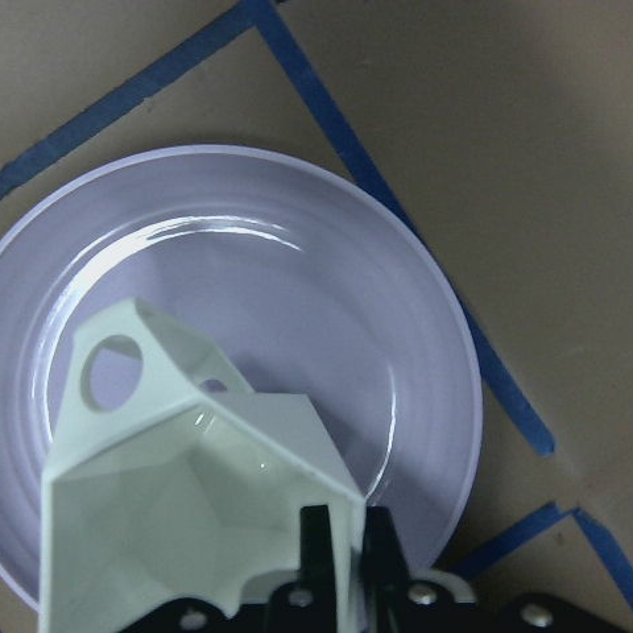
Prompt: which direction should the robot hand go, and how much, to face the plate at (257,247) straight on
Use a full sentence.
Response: Centering the claw on the plate means moving it 3.1 centimeters left and 7.7 centimeters up.

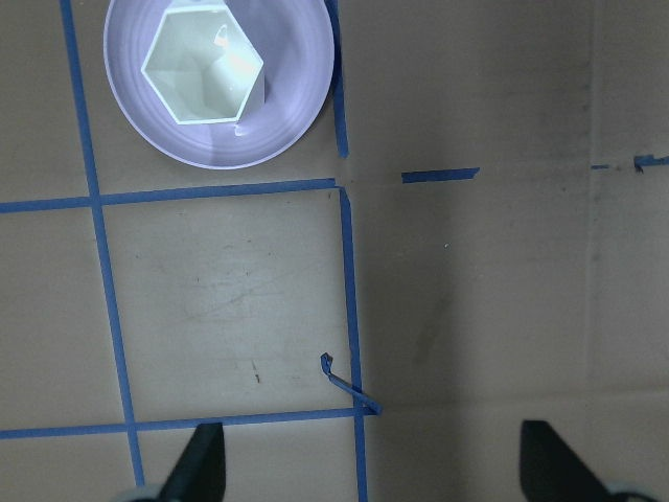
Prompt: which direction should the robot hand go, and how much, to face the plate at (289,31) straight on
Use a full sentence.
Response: Centering the claw on the plate means moving it 5.6 centimeters left and 22.7 centimeters up.

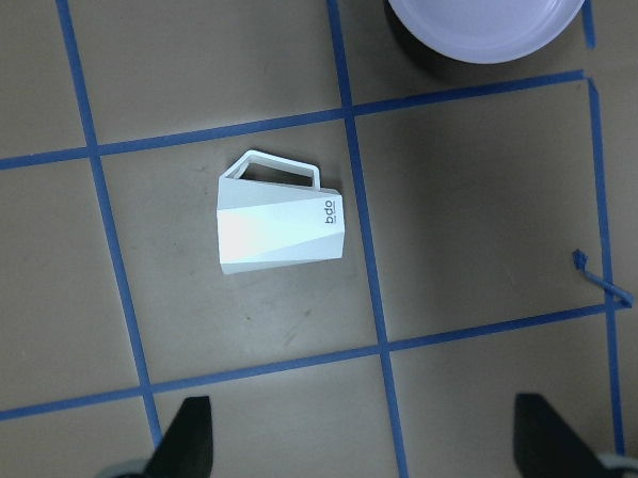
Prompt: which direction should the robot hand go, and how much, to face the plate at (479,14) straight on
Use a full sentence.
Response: Centering the claw on the plate means moving it 12.9 centimeters right and 22.0 centimeters up.

